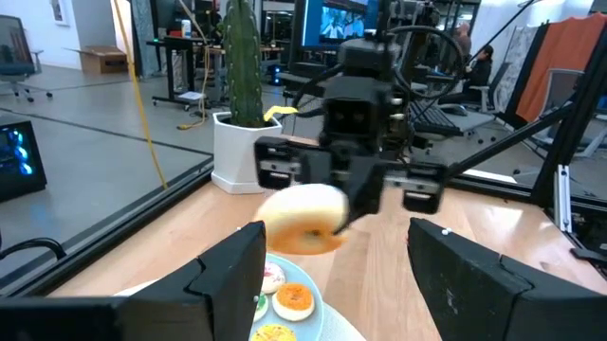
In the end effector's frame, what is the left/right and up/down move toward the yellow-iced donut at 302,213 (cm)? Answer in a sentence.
You'd move 1.3 centimetres to the left and 4.0 centimetres down.
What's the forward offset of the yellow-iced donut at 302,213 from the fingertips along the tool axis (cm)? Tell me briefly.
Close to 8.8 centimetres.
